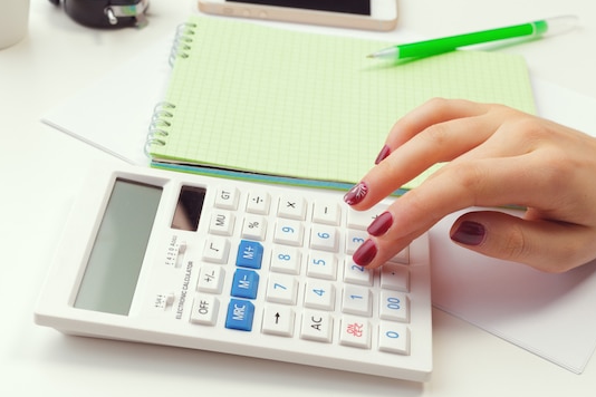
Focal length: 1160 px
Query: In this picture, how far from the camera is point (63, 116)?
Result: 63.9 centimetres
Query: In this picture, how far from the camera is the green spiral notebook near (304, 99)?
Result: 66.4 centimetres
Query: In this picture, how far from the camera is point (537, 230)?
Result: 56.8 centimetres
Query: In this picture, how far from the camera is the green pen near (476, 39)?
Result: 72.2 centimetres
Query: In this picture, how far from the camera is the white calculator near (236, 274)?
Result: 54.6 centimetres
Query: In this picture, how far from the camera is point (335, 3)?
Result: 74.0 centimetres
